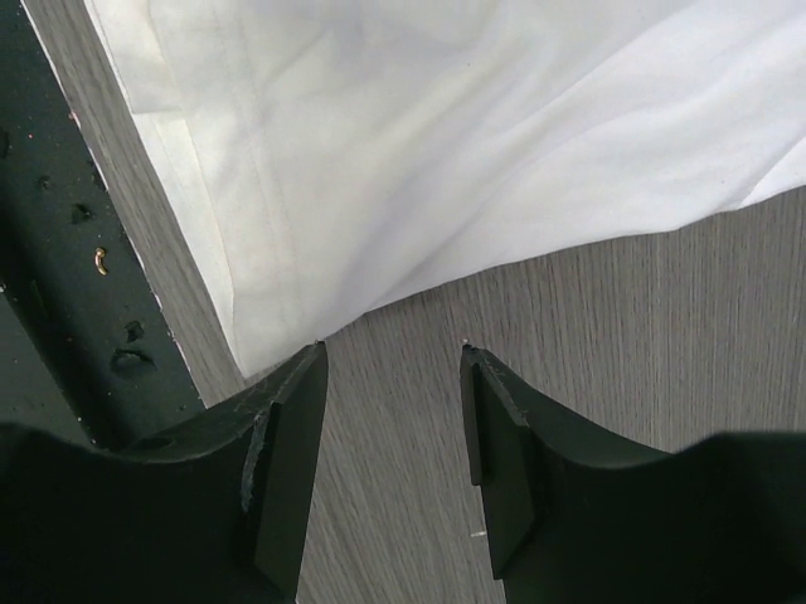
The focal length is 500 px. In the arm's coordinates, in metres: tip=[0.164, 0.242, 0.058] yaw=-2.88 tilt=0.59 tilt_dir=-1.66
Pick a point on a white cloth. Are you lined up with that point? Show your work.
White cloth: pixel (357, 154)
Going straight down, the gripper lands at: (371, 310)
Error right in the picture ≈ -0.005 m
Error up in the picture ≈ 0.058 m
Picture right, in the arm's axes = (cos(yaw), sin(yaw)) = (cos(-2.88), sin(-2.88)) = (-0.966, -0.259)
Picture up, in the arm's axes = (-sin(yaw), cos(yaw)) = (0.259, -0.966)
Move = error right * picture right + error up * picture up = -0.005 * (-0.966, -0.259) + 0.058 * (0.259, -0.966) = (0.020, -0.055) m
Target = tip + move = (0.164, 0.242) + (0.020, -0.055) = (0.184, 0.187) m
Length of the move = sqrt(0.020^2 + (-0.055)^2) = 0.059 m
Lined up (within 0.02 m)? 0.059 >= 0.02, so no
